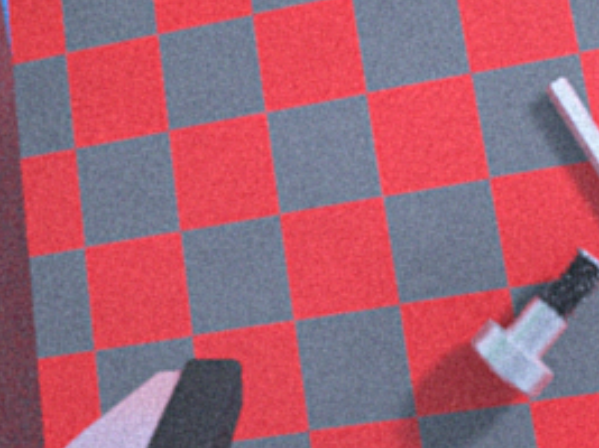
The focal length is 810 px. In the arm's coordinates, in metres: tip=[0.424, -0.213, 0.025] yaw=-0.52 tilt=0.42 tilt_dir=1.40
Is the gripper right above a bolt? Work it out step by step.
Bolt: at (537, 328)
Where the gripper would land: (482, 332)
Gap right in the image ≈ 0.012 m
Gap up in the image ≈ 0.001 m
Image right, in the arm's axes = (cos(yaw), sin(yaw)) = (cos(-0.52), sin(-0.52)) = (0.868, -0.497)
Image up, in the arm's axes = (-sin(yaw), cos(yaw)) = (0.497, 0.868)
Move = gap right × image right + gap up × image up = 0.012 × (0.868, -0.497) + 0.001 × (0.497, 0.868) = (0.011, -0.005) m
Target = tip + move = (0.424, -0.213) + (0.011, -0.005) = (0.435, -0.218) m
Distance to move = √(0.011² + (-0.005)²) = 0.012 m
Lined up (within 0.02 m)? 0.012 < 0.02, so yes
